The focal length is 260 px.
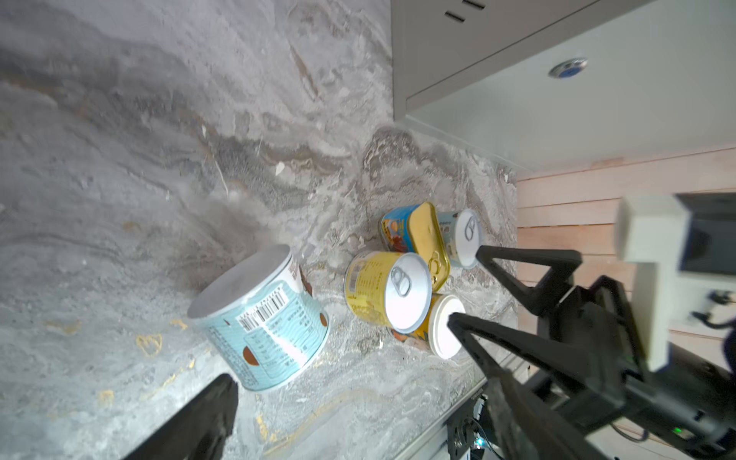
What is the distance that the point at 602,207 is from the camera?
589 millimetres

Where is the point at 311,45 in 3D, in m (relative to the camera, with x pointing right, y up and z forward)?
(-0.049, 0.178, 0.257)

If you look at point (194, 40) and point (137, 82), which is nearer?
point (137, 82)

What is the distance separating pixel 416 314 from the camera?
10.57 inches

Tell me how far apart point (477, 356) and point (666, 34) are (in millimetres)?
270

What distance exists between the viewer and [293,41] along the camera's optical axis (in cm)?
24.4

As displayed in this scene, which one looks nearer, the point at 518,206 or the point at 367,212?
the point at 367,212

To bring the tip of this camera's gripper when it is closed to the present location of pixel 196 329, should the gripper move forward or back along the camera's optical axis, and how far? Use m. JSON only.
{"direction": "forward", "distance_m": 0.098}

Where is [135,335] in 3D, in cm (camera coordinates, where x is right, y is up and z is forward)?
(-14.8, -6.0, 16.9)

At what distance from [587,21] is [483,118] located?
0.144 meters

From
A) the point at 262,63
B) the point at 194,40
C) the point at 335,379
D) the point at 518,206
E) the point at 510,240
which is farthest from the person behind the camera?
the point at 518,206

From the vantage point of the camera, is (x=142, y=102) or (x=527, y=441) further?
(x=142, y=102)

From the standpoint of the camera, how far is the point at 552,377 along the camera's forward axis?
14.8 cm

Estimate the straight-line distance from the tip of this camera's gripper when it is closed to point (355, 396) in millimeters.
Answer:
233

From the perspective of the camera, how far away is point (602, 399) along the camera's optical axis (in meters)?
0.133

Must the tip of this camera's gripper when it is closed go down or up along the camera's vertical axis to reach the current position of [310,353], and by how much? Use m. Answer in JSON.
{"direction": "down", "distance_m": 0.021}

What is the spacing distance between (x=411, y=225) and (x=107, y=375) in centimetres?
26.2

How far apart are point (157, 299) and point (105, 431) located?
78mm

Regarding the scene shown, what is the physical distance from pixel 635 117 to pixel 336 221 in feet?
1.396

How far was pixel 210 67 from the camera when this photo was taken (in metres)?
0.199

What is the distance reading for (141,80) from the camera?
17.2 cm

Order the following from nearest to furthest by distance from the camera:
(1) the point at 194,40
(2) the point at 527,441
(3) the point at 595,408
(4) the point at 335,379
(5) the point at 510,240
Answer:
1. (2) the point at 527,441
2. (3) the point at 595,408
3. (1) the point at 194,40
4. (4) the point at 335,379
5. (5) the point at 510,240

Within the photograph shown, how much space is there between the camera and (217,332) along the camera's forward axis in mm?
149

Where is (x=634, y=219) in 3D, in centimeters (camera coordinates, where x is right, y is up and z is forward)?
(14.1, 0.8, 13.3)

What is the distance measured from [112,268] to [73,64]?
0.115m

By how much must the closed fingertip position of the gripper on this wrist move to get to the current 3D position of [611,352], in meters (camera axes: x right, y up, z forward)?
(0.147, -0.012, 0.055)

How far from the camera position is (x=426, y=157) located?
0.387 metres
